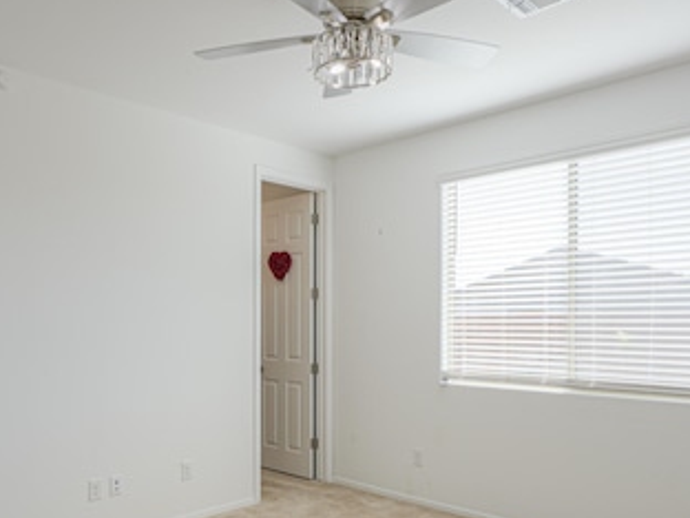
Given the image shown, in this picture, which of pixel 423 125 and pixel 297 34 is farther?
pixel 423 125

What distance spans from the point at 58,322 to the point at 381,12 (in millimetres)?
2546

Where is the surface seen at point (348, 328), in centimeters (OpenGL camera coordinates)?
(2, -61, -518)

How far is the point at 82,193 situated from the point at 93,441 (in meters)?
1.52

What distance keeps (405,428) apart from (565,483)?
1292 millimetres

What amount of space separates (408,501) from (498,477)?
83 centimetres

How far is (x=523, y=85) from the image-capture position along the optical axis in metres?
3.90

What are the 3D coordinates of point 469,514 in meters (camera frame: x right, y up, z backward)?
(0.89, -1.83, -4.25)

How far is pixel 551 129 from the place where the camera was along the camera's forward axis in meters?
4.14

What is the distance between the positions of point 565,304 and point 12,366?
132 inches

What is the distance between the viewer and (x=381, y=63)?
2.43 m

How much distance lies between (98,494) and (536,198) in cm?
339

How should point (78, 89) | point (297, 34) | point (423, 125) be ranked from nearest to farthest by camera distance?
point (297, 34)
point (78, 89)
point (423, 125)

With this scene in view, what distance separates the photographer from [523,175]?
4.31 meters

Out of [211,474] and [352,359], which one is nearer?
[211,474]

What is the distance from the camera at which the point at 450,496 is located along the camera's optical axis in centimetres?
438

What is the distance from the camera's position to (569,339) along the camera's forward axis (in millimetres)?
3957

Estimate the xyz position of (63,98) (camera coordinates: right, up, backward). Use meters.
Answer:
(-1.67, 0.92, -3.76)

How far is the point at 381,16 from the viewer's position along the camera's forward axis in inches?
93.1

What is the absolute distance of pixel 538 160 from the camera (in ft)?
13.7

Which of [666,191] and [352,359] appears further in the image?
[352,359]

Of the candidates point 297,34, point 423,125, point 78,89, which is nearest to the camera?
point 297,34

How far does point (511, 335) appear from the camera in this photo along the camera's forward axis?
13.9 ft
